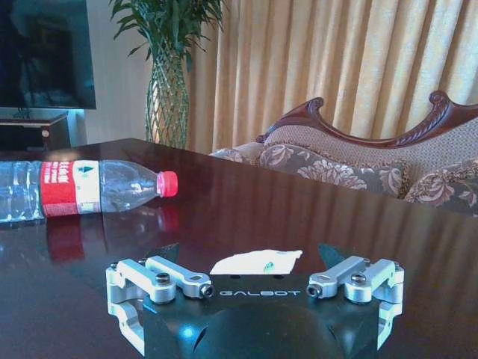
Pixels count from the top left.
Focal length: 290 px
What is the maximum extent of the red label in inches? Answer in a sentence. Answer: A ruler laid along the red label would read about 2.3 inches.
how far away is the red label from the camera in this shot
Use inches. Answer in a sentence. Answer: In camera coordinates, the red label has a depth of 12.0 inches.
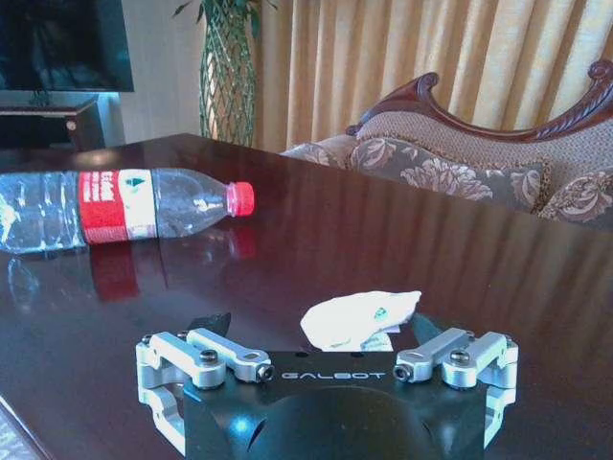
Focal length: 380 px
how far away is the red label located at (x=101, y=205) from the camera in this shot
Use inches. Answer in a sentence. Answer: In camera coordinates, the red label located at (x=101, y=205) has a depth of 11.7 inches.
